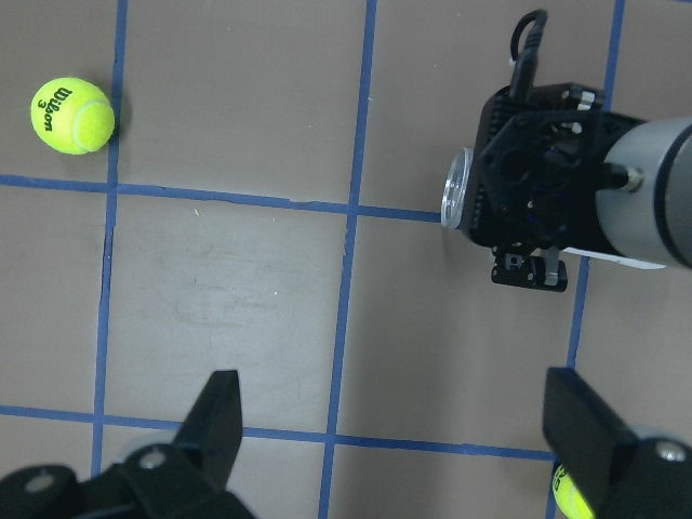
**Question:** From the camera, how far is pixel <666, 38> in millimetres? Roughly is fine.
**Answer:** 494 mm

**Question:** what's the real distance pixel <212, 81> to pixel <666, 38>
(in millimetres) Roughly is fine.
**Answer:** 447 mm

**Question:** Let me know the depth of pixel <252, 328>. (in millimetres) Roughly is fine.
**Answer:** 512 mm

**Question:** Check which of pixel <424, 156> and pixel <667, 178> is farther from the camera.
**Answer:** pixel <424, 156>

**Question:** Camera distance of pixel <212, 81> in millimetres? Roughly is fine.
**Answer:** 490 mm

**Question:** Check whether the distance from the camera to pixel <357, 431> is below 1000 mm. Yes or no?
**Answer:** yes

